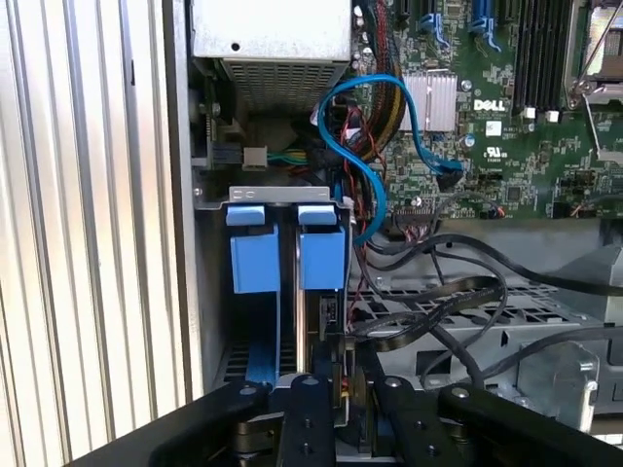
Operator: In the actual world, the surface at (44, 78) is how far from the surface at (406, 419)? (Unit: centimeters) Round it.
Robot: 34 cm
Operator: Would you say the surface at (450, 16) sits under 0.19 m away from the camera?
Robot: nope
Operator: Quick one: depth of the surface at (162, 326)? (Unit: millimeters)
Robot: 326 mm
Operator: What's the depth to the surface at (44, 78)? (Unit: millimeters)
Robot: 286 mm
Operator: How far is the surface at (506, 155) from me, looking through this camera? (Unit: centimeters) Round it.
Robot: 32 cm
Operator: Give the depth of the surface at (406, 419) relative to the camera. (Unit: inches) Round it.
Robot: 4 in
